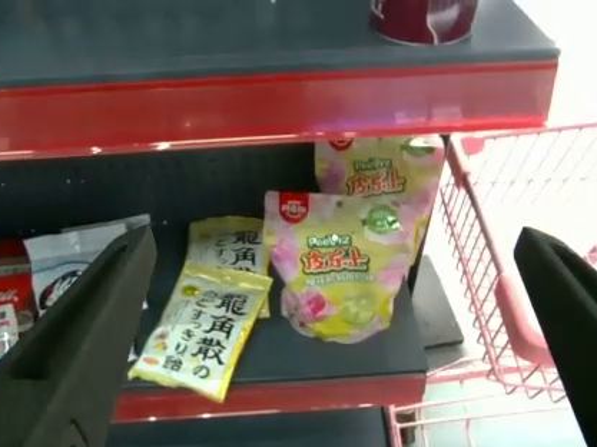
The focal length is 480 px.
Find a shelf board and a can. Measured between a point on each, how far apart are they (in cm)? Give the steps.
Shelf board: pixel (52, 78), depth ≈ 27.4 cm
Can: pixel (428, 26), depth ≈ 29.4 cm
Offset across the image ≈ 22.7 cm
Depth offset = 29.4 - 27.4 = 2.0 cm
Distance = sqrt(offset across the image^2 + depth offset^2) = sqrt(22.7^2 + 2.0^2) = 22.8 cm
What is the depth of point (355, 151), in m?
0.64
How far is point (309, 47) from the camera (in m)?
0.29
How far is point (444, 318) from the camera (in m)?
0.91
